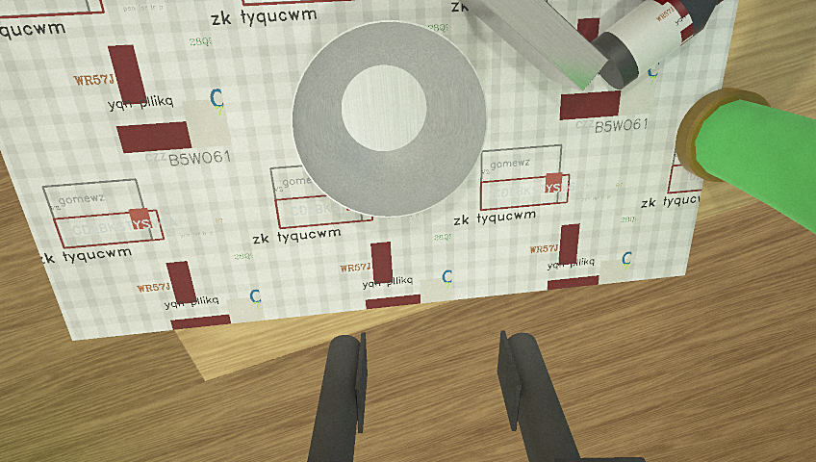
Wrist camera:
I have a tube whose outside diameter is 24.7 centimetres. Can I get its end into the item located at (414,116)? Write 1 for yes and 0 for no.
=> 0
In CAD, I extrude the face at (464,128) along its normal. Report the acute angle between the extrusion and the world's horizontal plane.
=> 27°.
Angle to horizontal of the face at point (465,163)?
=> 78°.
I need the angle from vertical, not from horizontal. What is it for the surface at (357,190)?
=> 25°.
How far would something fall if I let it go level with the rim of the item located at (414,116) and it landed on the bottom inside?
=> 6.9 centimetres.
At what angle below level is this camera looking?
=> 65°.
